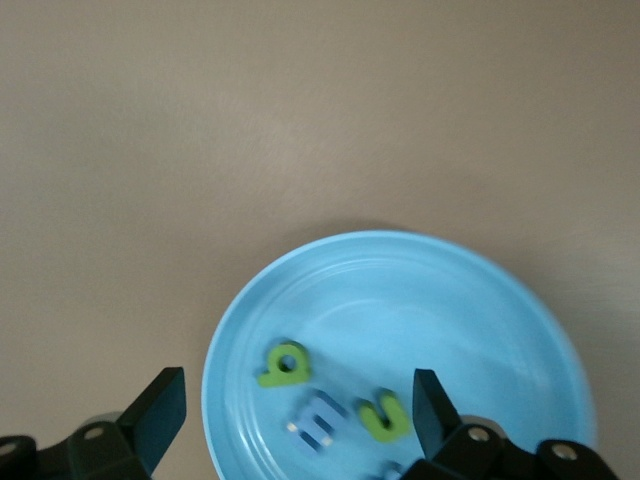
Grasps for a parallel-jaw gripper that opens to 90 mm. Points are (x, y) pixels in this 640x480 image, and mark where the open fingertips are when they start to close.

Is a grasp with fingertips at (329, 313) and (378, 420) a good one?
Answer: No

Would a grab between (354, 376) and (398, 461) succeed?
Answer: Yes

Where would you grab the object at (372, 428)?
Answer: [[351, 432], [420, 398]]

